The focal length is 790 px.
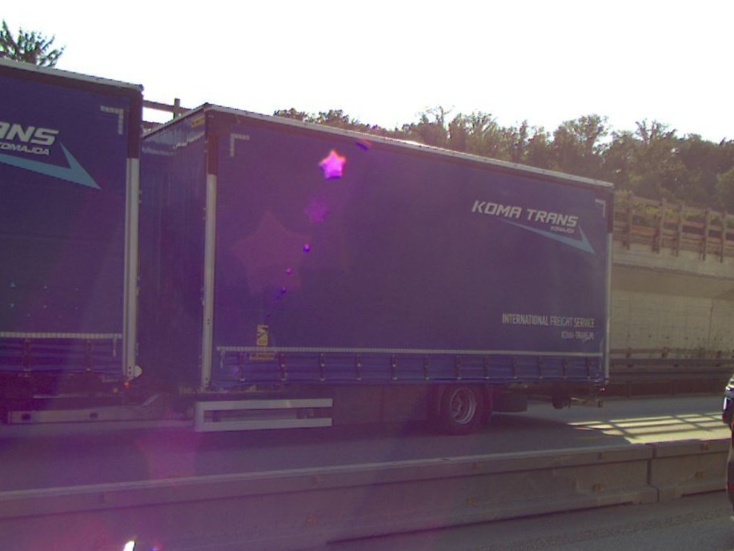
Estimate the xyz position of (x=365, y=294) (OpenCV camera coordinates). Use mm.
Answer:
(-39, 251, 10702)

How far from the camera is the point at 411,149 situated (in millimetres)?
11168

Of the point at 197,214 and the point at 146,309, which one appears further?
the point at 197,214

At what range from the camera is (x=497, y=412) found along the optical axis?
13.6 meters

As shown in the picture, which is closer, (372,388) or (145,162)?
(145,162)

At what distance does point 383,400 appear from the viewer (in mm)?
10835

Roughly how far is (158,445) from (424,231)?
483cm

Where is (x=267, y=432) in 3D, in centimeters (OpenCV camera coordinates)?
(-127, 194, 993)

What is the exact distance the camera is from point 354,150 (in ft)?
34.9

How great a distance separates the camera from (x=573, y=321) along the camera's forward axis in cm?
1350

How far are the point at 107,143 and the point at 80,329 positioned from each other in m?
1.98

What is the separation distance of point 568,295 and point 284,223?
5610 mm

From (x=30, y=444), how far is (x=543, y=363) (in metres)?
8.04

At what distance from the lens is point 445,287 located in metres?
11.6

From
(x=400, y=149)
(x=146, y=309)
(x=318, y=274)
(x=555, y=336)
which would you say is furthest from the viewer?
(x=555, y=336)

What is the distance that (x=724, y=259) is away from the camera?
30.3 meters

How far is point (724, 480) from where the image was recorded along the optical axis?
537 cm

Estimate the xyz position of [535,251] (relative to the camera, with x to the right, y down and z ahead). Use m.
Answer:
(2.59, -0.35, 12.90)

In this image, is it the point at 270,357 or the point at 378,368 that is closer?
the point at 270,357

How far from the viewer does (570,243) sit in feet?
44.0

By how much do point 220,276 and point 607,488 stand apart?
4718 millimetres

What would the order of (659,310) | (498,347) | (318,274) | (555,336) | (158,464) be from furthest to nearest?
1. (659,310)
2. (555,336)
3. (498,347)
4. (318,274)
5. (158,464)

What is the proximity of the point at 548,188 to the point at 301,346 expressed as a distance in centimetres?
529
